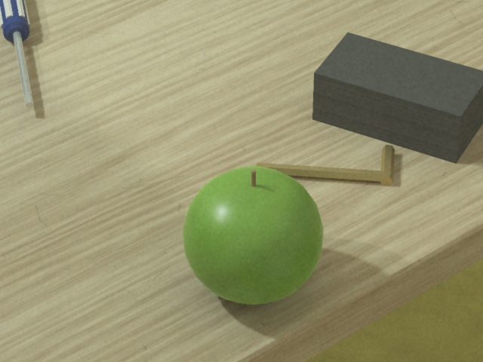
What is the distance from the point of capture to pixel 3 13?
1162 mm

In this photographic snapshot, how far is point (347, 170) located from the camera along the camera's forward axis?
1043 millimetres

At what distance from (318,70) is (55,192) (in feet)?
0.603

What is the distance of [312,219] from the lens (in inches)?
36.63

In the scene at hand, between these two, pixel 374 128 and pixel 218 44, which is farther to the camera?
pixel 218 44

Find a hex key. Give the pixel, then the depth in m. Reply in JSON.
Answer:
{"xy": [343, 173], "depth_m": 1.041}

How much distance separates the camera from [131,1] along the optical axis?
120.1 cm

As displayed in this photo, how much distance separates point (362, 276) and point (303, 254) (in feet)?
0.219

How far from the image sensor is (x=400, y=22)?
1.181 meters

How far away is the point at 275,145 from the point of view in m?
1.073

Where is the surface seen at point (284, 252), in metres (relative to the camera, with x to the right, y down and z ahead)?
(0.024, 0.039, 0.916)

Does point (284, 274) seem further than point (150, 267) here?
No

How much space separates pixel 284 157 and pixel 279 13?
0.162m

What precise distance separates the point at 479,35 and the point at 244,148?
20.7cm

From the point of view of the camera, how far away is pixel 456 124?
1.040 metres

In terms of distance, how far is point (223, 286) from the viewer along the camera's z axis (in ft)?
3.042

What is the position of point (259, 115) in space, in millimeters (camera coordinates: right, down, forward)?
(12, -43, 1098)

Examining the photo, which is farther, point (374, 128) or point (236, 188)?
point (374, 128)
